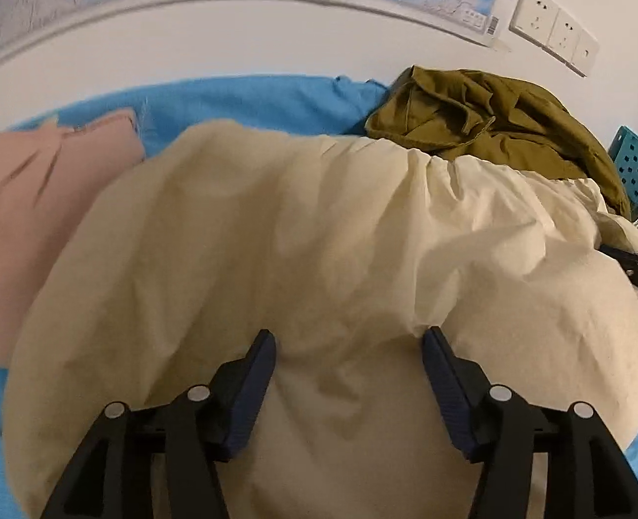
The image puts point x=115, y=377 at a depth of 85 mm.
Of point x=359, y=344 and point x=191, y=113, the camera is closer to point x=359, y=344.
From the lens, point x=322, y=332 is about 111 mm away.
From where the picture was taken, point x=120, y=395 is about 82 mm away.
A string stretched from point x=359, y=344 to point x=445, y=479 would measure 59 mm.
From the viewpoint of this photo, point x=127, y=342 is 92 mm away.
